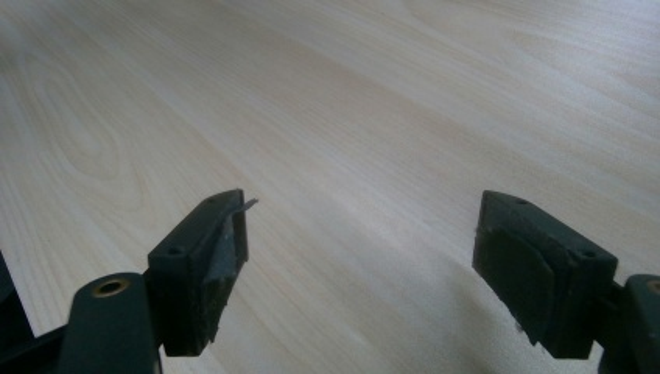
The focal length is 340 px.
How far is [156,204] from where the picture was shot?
0.169 metres

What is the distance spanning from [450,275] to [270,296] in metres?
0.071

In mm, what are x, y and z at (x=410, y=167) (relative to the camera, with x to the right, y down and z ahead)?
(37, -9, 153)

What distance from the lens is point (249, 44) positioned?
21.7cm

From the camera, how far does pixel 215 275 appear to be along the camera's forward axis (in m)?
0.076

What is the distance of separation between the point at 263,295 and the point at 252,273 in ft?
0.035

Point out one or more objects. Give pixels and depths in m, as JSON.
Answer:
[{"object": "pale wooden table", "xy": [351, 117], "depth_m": 0.173}]

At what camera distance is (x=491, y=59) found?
174mm

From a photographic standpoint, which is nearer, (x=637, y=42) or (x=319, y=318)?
(x=319, y=318)

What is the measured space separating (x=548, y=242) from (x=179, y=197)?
156mm

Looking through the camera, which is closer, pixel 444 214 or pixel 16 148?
pixel 444 214

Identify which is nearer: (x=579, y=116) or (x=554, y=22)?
(x=579, y=116)

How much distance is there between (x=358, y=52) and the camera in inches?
7.67

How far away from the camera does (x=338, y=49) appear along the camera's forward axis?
0.199m

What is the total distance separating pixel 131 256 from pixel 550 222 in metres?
0.165

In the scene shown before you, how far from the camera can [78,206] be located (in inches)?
6.99

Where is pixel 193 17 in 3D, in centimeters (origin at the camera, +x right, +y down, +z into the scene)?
(-9.8, -12.2, 24.3)

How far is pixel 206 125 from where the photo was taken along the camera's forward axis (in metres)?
0.189
